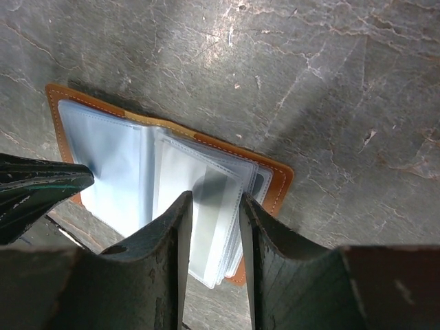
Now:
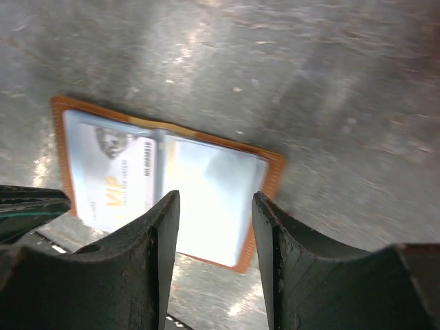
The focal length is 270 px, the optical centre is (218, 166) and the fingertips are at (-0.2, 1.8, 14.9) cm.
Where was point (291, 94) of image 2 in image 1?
[299, 96]
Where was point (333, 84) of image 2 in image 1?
[351, 87]
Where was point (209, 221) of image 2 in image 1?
[203, 228]
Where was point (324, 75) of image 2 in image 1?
[342, 74]
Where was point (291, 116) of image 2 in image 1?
[298, 122]
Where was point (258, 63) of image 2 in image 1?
[262, 57]
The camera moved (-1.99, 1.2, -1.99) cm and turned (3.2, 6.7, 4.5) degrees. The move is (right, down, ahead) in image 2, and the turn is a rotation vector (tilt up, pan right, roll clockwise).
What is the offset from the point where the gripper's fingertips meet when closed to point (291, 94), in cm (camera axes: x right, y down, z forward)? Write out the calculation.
In image 1: (299, 96)
Lens distortion: small
Without the rotation = (299, 96) rotated by (-3.2, -6.7, -4.5) degrees = (260, 109)
Disparity in x = 260 - 291 = -31 px
Pixels from centre = 260 - 218 = 42 px
Depth = (focal length * move right - pixels from centre * move ahead) / disparity = (270 * (-1.99) - 42 * (-1.99)) / (-31) = (-537.3 - (-83.58)) / (-31) = -453.72 / (-31) = 14.6 cm
Right of the camera = (x - centre x) * depth / focal length = (291 - 218) * 14.6 / 270 = 3.9 cm
Down from the camera = (y - centre y) * depth / focal length = (94 - 166) * 14.6 / 270 = -3.9 cm
Offset = (right, down, depth) - fingertips = (3.9, -3.9, 14.6) - (-0.2, 1.8, 14.9) = (4.1, -5.7, -0.3) cm
Would closing now pinch that exact spot? no
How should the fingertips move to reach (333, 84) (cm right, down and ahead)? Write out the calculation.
In image 1: (351, 87)
Lens distortion: small
Without the rotation = (351, 87) rotated by (-3.2, -6.7, -4.5) degrees = (307, 98)
Disparity in x = 307 - 333 = -26 px
Pixels from centre = 307 - 218 = 89 px
Depth = (focal length * move right - pixels from centre * move ahead) / disparity = (270 * (-1.99) - 89 * (-1.99)) / (-26) = (-537.3 - (-177.11)) / (-26) = -360.19 / (-26) = 13.9 cm
Right of the camera = (x - centre x) * depth / focal length = (333 - 218) * 13.9 / 270 = 5.9 cm
Down from the camera = (y - centre y) * depth / focal length = (84 - 166) * 13.9 / 270 = -4.2 cm
Offset = (right, down, depth) - fingertips = (5.9, -4.2, 13.9) - (-0.2, 1.8, 14.9) = (6.1, -6.0, -1.0) cm
Would closing now pinch that exact spot? no
